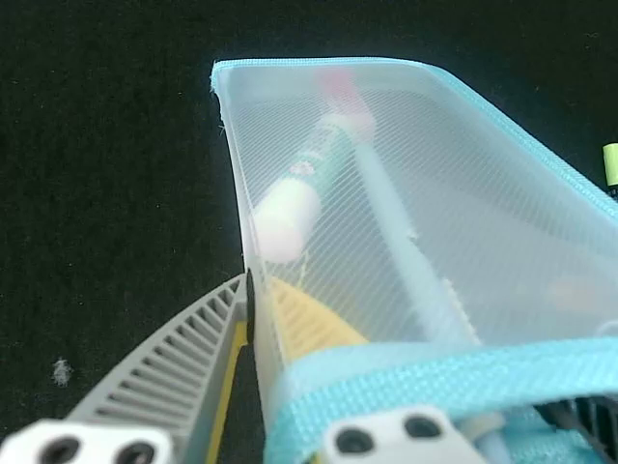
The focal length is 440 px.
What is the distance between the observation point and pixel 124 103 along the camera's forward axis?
227mm

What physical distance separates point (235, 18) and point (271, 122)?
0.210 ft

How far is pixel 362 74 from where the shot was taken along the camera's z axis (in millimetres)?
261

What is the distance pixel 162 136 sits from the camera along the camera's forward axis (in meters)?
0.23

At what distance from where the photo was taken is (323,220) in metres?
0.21

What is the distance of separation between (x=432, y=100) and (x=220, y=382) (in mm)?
219

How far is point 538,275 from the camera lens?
8.35 inches

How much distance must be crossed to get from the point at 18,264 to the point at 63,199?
38 millimetres

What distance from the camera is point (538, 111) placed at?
267 millimetres

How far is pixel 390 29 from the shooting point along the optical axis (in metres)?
0.27

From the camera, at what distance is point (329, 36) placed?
25.9 centimetres

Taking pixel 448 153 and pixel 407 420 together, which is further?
pixel 448 153

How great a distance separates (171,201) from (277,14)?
0.12 metres

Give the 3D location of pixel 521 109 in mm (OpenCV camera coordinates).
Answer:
(135, -70, 267)

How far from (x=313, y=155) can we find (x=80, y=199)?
11.9cm

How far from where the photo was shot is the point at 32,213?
0.22 metres

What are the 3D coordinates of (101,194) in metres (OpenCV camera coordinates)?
(-0.098, -0.015, 0.220)

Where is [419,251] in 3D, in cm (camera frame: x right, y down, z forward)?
(5.9, 1.3, 21.3)

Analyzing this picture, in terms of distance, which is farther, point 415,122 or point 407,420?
point 415,122

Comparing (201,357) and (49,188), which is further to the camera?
(49,188)

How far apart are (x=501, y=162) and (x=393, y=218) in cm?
7.5
